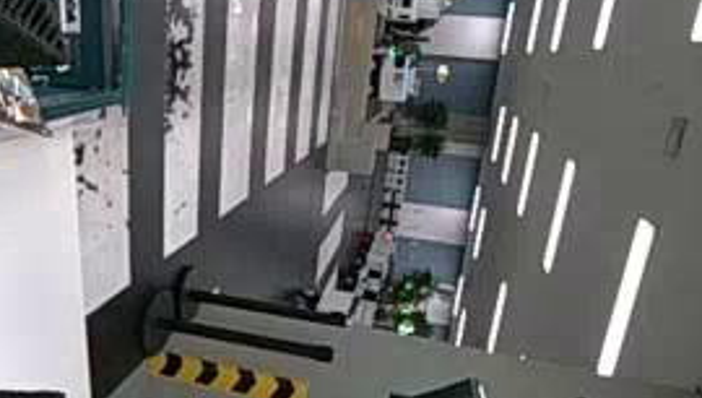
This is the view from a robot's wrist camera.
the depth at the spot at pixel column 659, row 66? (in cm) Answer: 442.6cm, roughly.
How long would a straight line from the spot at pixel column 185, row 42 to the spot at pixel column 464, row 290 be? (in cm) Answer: 1208.6cm or so.
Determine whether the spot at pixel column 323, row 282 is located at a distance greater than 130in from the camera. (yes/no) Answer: Yes
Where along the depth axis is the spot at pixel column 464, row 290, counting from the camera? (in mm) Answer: About 13823mm from the camera.
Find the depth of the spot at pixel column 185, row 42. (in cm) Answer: About 260.9cm.
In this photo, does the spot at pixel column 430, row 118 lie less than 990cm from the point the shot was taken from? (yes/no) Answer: No
